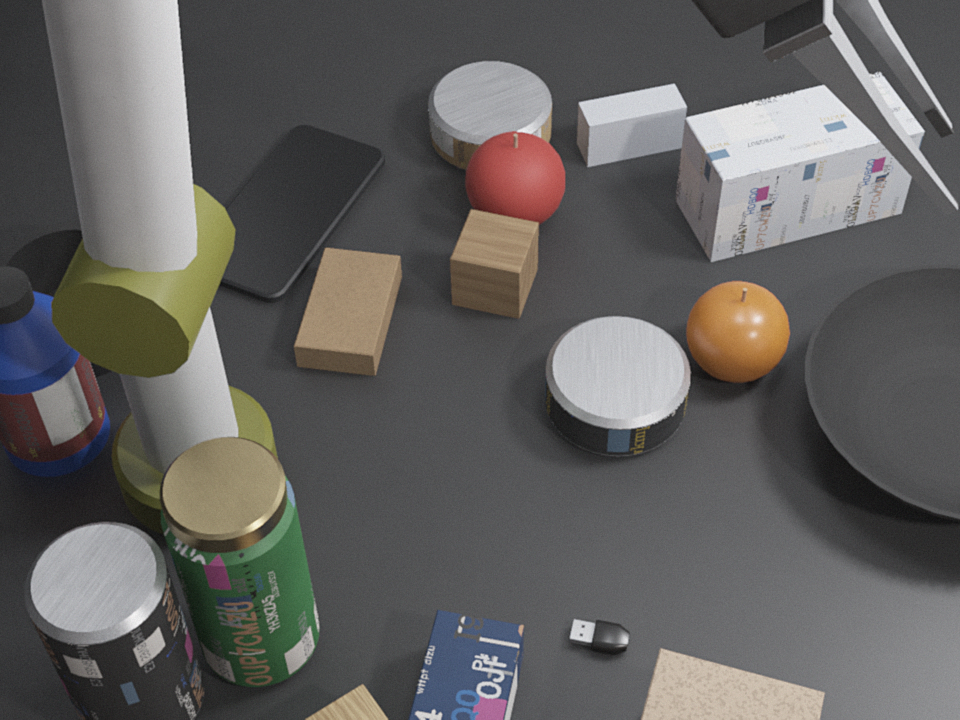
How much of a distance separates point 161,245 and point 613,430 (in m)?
0.294

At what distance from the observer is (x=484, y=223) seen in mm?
962

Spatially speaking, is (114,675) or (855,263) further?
(855,263)

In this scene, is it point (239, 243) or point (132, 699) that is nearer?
point (132, 699)

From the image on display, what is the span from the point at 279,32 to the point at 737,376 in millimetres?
467

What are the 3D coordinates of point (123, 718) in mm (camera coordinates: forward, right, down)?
(755, -176, 177)

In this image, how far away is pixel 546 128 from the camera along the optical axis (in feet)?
3.443

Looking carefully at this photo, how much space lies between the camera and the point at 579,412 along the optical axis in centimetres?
88.1

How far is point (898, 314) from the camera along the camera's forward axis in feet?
3.075

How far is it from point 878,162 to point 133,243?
499 mm

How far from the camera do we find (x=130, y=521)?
879 millimetres

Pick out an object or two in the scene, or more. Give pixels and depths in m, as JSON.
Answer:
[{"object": "plug", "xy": [600, 636], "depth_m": 0.817}, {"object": "block", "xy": [631, 125], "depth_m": 1.038}]

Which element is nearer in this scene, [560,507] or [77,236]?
[560,507]

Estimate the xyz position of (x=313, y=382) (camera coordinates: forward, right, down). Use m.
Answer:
(0.941, -0.102, 0.014)

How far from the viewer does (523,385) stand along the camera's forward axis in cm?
93.7

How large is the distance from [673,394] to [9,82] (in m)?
0.561

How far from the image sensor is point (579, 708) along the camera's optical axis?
0.801 meters

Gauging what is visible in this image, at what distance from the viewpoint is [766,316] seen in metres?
0.899
